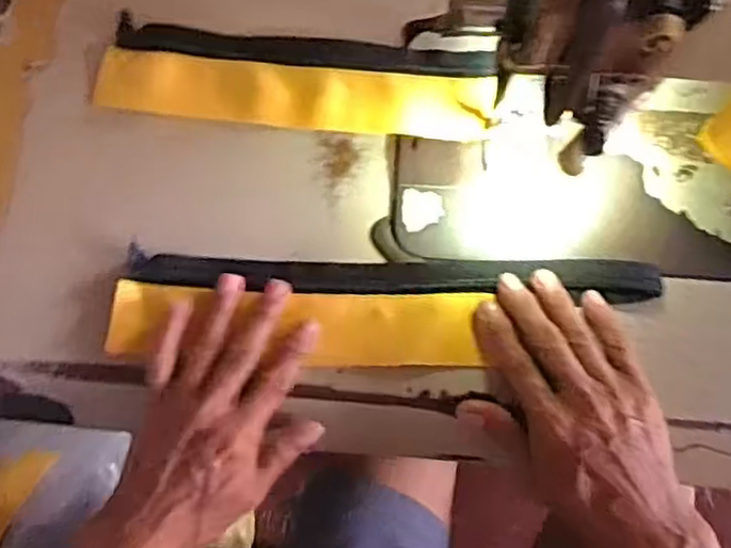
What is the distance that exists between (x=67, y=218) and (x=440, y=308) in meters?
0.262

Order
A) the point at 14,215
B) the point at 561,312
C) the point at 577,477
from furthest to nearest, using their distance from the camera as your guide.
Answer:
1. the point at 14,215
2. the point at 561,312
3. the point at 577,477

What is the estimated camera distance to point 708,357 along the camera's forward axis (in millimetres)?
455

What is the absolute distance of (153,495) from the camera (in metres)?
0.417

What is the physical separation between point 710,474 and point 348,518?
27.5cm

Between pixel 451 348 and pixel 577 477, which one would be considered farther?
pixel 451 348

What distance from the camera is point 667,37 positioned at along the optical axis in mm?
278

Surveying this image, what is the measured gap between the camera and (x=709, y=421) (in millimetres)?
448

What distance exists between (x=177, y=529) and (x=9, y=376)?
15.5 centimetres

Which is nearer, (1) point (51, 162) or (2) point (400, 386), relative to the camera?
(2) point (400, 386)

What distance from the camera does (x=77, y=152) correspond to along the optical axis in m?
0.504

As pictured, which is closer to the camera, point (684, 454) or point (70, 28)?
point (684, 454)

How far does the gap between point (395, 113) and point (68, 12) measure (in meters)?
0.258

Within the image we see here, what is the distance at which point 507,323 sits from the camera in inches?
17.75

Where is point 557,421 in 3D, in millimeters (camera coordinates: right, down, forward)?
(111, 85, 413)

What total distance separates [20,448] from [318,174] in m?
0.574

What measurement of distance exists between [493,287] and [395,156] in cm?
11.5

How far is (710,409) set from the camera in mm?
450

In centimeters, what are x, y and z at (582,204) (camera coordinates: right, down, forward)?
(14.8, -4.8, 48.9)

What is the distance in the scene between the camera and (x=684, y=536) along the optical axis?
1.309 ft

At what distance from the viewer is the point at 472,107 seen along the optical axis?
1.648ft

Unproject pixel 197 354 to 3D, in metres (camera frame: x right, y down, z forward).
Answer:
(-0.104, 0.050, 0.445)

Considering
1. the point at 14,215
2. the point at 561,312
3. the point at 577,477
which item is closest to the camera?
the point at 577,477
